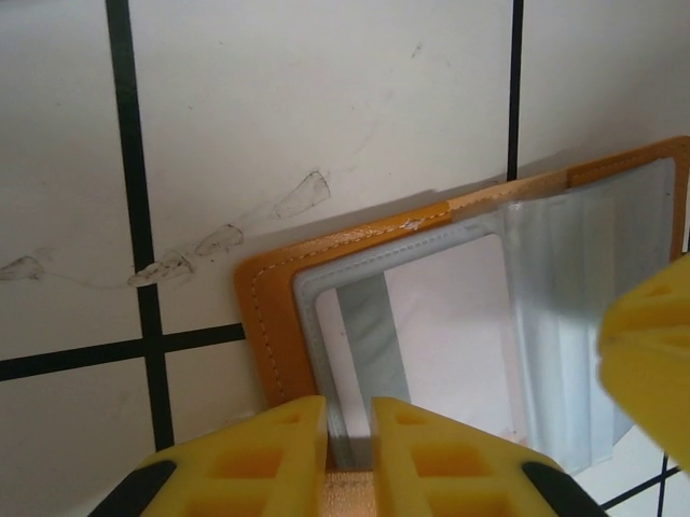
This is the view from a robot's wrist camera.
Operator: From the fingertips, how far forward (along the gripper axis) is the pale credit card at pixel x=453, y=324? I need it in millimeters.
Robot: 23 millimeters
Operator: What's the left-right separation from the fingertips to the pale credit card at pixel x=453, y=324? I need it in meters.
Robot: Right 0.027 meters
